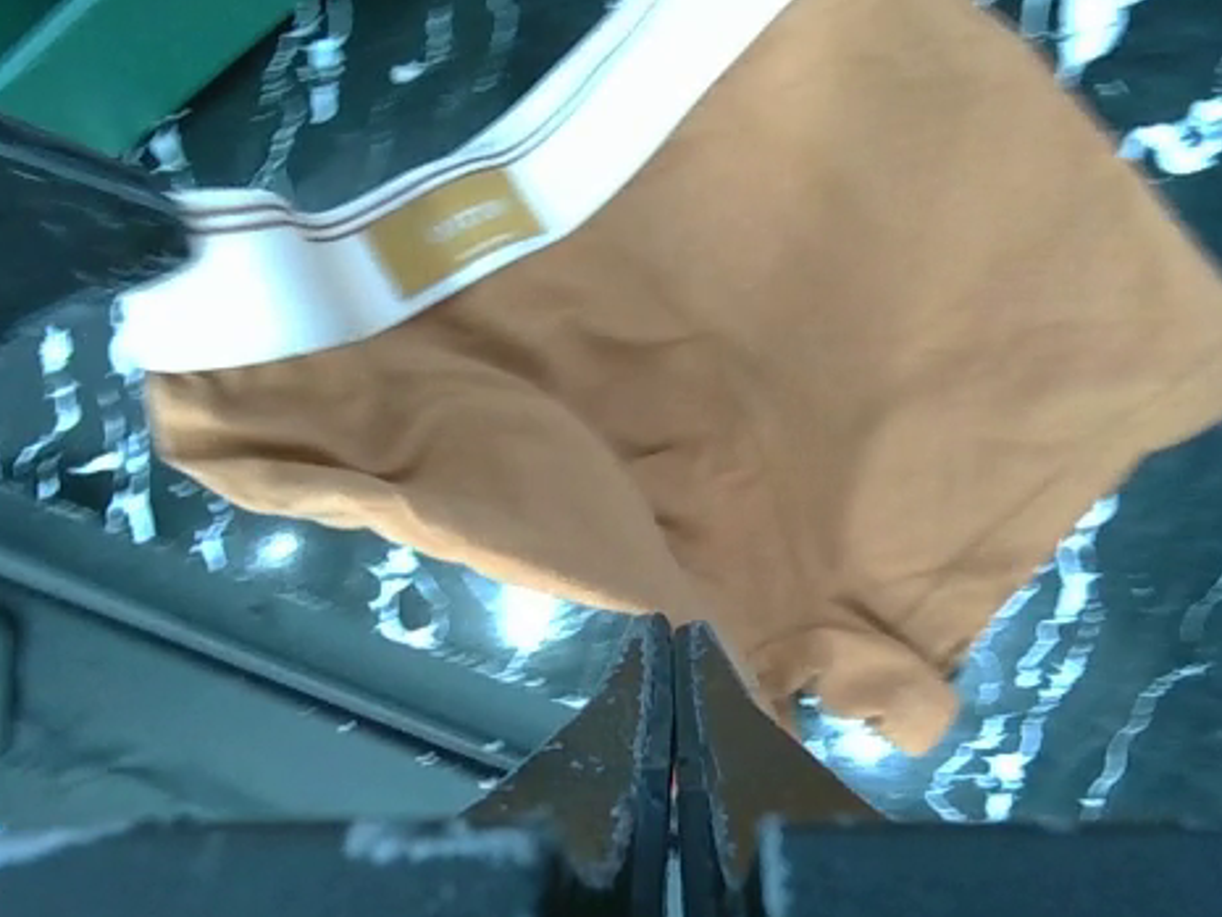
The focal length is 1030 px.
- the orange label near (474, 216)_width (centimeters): 2.4
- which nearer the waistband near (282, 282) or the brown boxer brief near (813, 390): waistband
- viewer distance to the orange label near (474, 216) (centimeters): 30.6
